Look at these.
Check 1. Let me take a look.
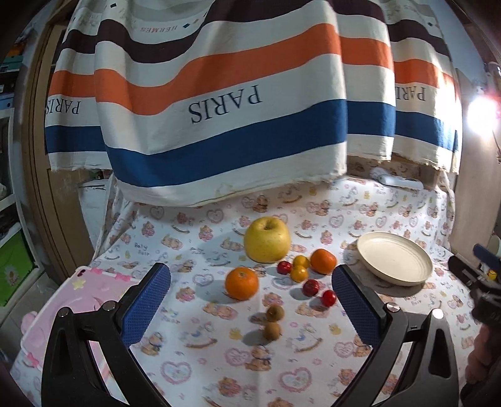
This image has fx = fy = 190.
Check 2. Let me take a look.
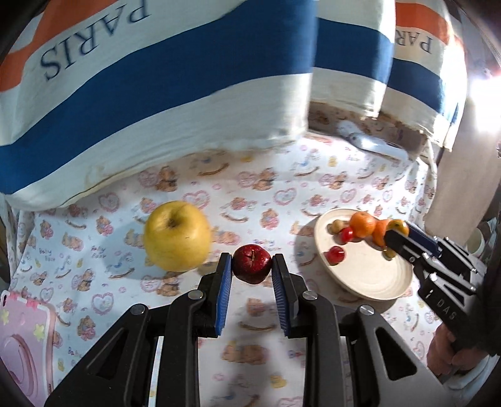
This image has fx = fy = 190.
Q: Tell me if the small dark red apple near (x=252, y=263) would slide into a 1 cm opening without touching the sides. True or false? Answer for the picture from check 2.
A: false
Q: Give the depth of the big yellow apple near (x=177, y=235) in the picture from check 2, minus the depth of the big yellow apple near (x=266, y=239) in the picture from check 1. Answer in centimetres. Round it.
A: -13 cm
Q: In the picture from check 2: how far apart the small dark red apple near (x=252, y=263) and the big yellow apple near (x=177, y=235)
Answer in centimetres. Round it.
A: approximately 11 cm
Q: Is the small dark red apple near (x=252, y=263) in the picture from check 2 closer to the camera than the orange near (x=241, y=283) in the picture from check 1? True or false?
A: true
